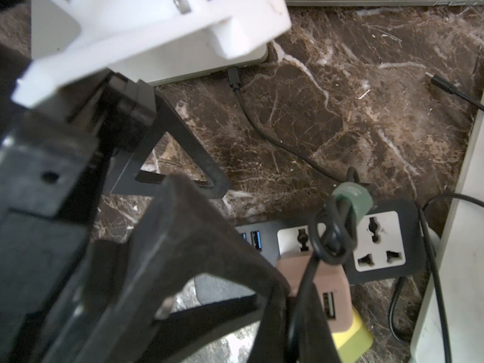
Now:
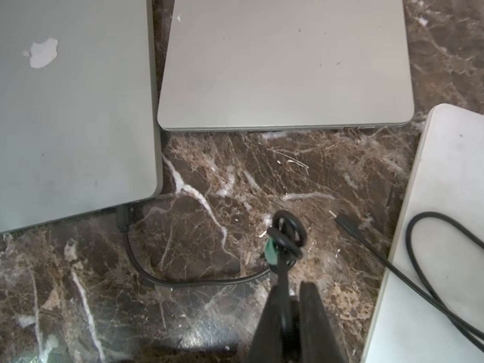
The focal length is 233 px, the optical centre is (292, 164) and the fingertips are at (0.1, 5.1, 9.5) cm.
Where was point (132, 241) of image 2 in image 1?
[240, 103]
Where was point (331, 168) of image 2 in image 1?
[422, 42]
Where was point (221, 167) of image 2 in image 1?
[319, 40]
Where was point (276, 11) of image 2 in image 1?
out of view
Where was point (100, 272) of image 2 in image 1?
[212, 128]
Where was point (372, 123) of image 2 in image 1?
out of view
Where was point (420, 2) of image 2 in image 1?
out of view
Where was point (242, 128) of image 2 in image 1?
[340, 0]
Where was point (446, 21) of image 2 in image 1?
out of view
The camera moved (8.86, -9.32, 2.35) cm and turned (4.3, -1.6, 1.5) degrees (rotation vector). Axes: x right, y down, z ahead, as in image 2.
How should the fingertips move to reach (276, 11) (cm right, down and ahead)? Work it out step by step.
Same point in image 1: out of view, so can't triangulate
Estimated depth ≈ 21.1 cm
Right of the camera ≈ -1.4 cm
Down from the camera ≈ -13.0 cm
Offset = (right, down, depth) - fingertips = (-1.4, -13.0, 21.1) - (0.1, 5.1, 9.5) = (-1.5, -18.1, 11.6) cm
Would the fingertips close on that exact spot? no
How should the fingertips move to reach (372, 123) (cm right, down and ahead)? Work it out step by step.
Same point in image 1: out of view, so can't triangulate
Estimated depth ≈ 18.2 cm
Right of the camera ≈ 6.3 cm
Down from the camera ≈ -3.0 cm
Offset = (right, down, depth) - fingertips = (6.3, -3.0, 18.2) - (0.1, 5.1, 9.5) = (6.2, -8.1, 8.7) cm
Would the fingertips close on that exact spot? no
